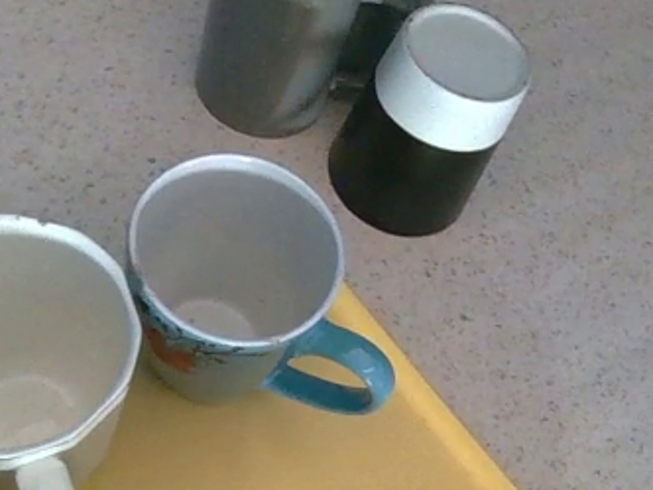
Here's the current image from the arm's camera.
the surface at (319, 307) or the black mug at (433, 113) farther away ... black mug at (433, 113)
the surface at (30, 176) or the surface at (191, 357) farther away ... surface at (30, 176)
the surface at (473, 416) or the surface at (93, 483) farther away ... surface at (473, 416)
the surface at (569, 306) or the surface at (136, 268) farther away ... surface at (569, 306)
